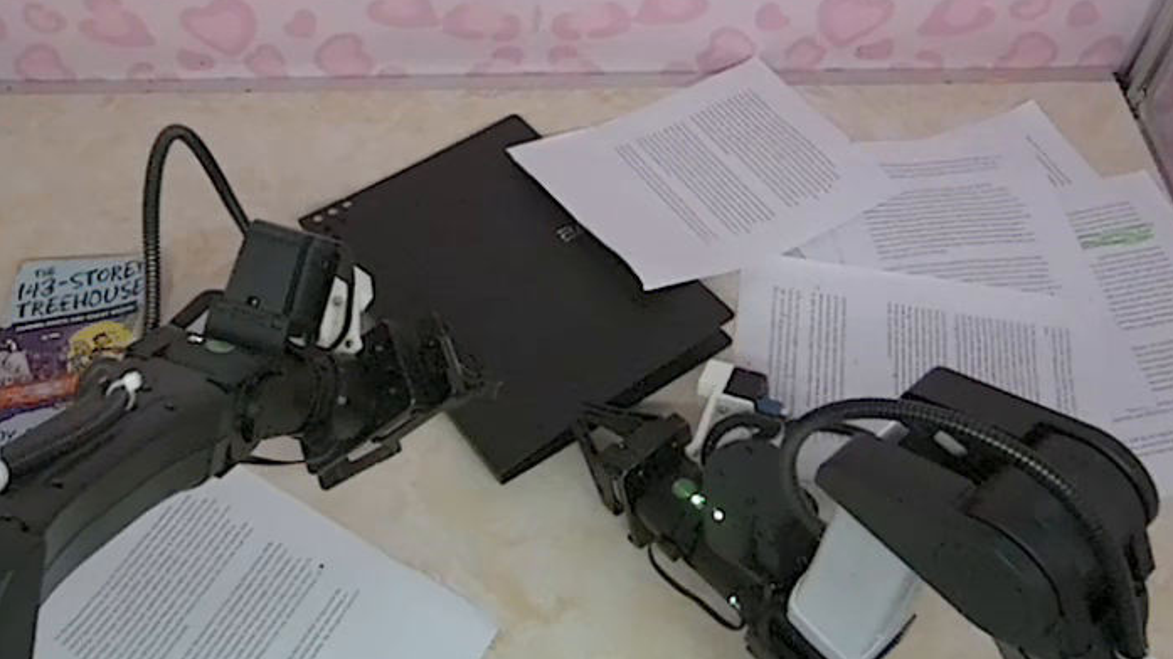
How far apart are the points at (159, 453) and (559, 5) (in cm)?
71.2
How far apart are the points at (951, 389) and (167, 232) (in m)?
0.444
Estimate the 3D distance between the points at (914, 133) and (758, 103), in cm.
14.8
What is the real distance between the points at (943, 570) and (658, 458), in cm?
30.3
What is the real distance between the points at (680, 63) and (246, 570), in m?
0.643
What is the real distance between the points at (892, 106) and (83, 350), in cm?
77.5
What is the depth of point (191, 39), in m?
1.230
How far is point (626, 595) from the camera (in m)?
0.918
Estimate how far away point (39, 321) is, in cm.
103.7
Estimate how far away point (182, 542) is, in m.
0.936
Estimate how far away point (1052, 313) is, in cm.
106.3
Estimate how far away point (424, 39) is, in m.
1.230
